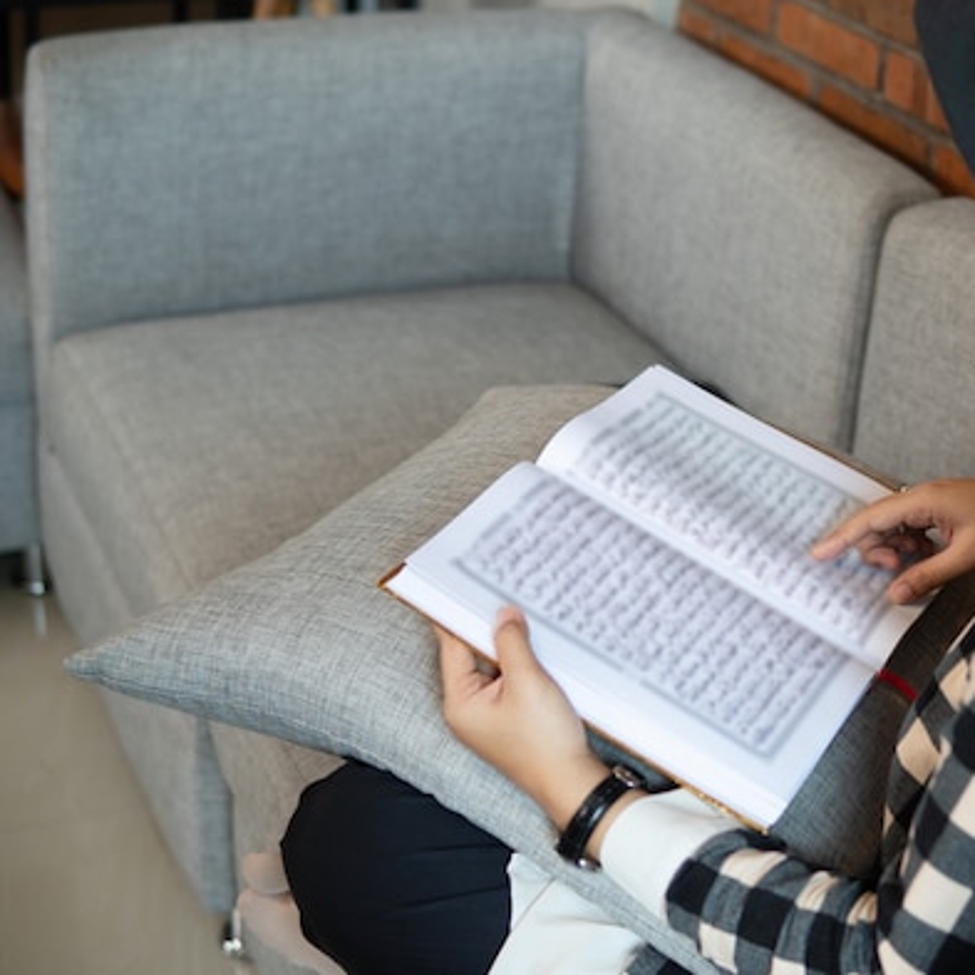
**depth from camera for the wristwatch
Reply in plain English.**
That's 1.51 m.

**Range to the open book? Reply in plain English.**
1.59 m or so.

**What is the length of the book page seen at (643, 638) at its widest or tallest, whichever is longer? Reply in plain English.**
I'd guess 0.23 m.

